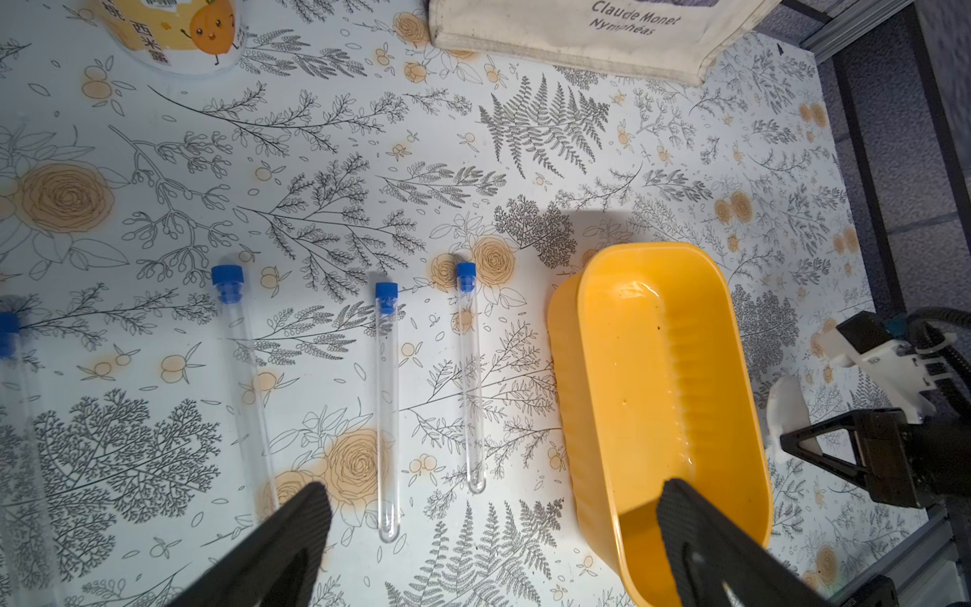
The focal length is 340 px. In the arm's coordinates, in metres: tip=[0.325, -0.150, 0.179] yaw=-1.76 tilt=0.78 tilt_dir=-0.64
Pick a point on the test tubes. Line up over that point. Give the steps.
Test tubes: at (387, 410)
Where the gripper would land: (401, 427)
Gap right in the picture ≈ -0.010 m
Gap up in the picture ≈ 0.011 m
Picture right, in the arm's axes = (cos(yaw), sin(yaw)) = (cos(-1.76), sin(-1.76)) = (-0.188, -0.982)
Picture up, in the arm's axes = (-sin(yaw), cos(yaw)) = (0.982, -0.188)
Move = gap right · picture right + gap up · picture up = -0.010 · (-0.188, -0.982) + 0.011 · (0.982, -0.188) = (0.013, 0.008) m
Target = tip + move = (0.325, -0.150) + (0.013, 0.008) = (0.338, -0.142) m
Length of the move = √(0.013² + 0.008²) = 0.015 m
Lined up before the move (within 0.02 m)? 0.015 < 0.02, so yes
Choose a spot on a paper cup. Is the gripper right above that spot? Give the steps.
Paper cup: at (174, 32)
Where the gripper would land: (401, 427)
Gap right in the picture ≈ -0.144 m
Gap up in the picture ≈ 0.213 m
Picture right, in the arm's axes = (cos(yaw), sin(yaw)) = (cos(-1.76), sin(-1.76)) = (-0.188, -0.982)
Picture up, in the arm's axes = (-sin(yaw), cos(yaw)) = (0.982, -0.188)
Move = gap right · picture right + gap up · picture up = -0.144 · (-0.188, -0.982) + 0.213 · (0.982, -0.188) = (0.236, 0.101) m
Target = tip + move = (0.325, -0.150) + (0.236, 0.101) = (0.561, -0.049) m
Length of the move = √(0.236² + 0.101²) = 0.257 m
Lined up (within 0.02 m)? 0.257 ≥ 0.02, so no
